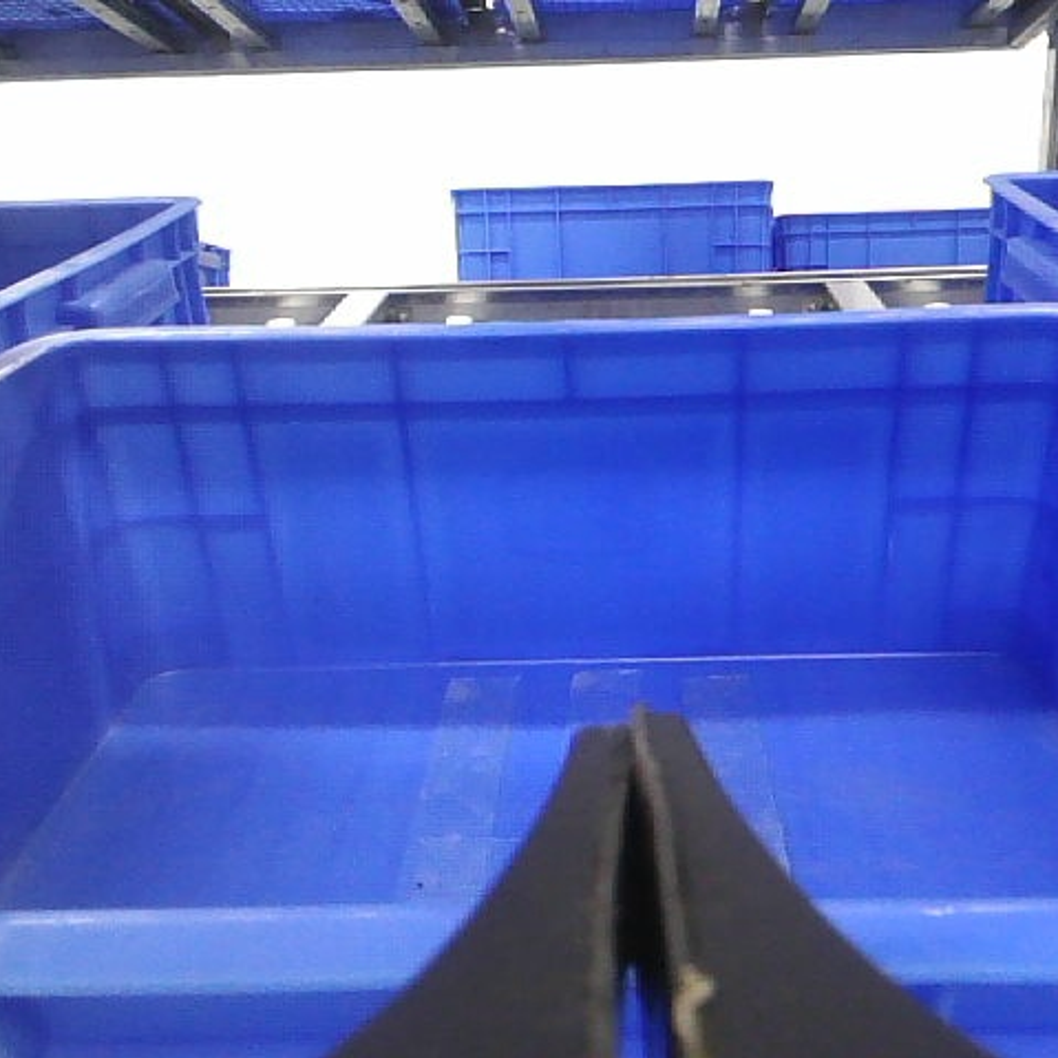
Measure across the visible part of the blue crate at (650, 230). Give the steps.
Real size ≈ 37.5 cm
Edges: (459, 235), (770, 226)
Apparent size = √((770 − 459)² + (235 − 226)²) = 311 px
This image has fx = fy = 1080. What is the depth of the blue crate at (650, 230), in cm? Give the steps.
Distance from the camera = focal length × real size ÷ apparent size = 1080 × 37.5 ÷ 311 = 130.2 cm
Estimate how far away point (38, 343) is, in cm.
42.0
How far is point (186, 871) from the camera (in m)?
0.380
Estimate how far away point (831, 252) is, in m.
1.568
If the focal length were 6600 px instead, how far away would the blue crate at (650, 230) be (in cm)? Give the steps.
Distance from the camera = focal length × real size ÷ apparent size = 6600 × 37.5 ÷ 311 = 795.8 cm
